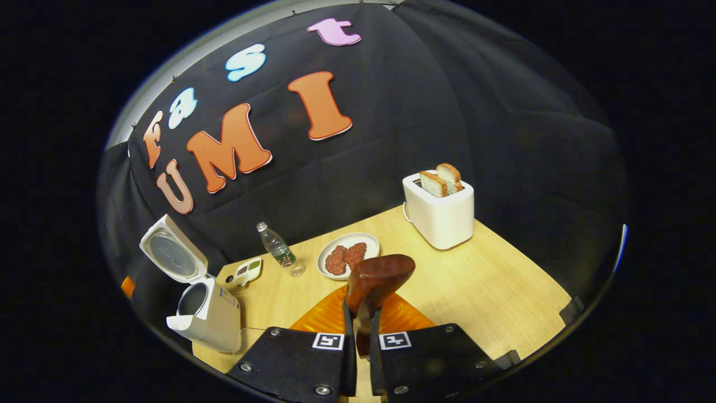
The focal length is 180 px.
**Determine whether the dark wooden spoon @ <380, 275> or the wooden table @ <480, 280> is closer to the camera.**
the dark wooden spoon

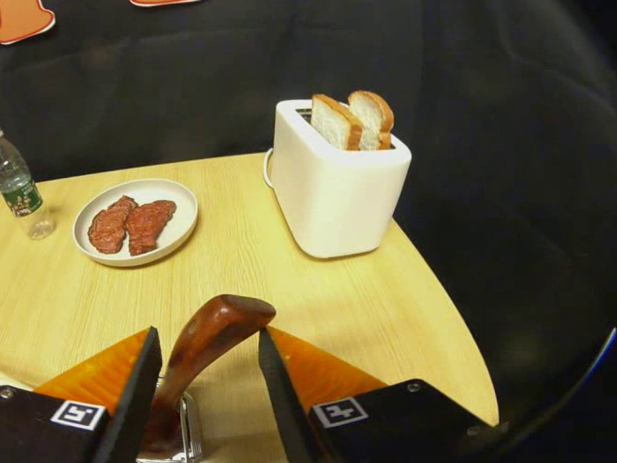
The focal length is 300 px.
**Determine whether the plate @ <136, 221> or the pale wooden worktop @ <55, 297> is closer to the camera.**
the pale wooden worktop

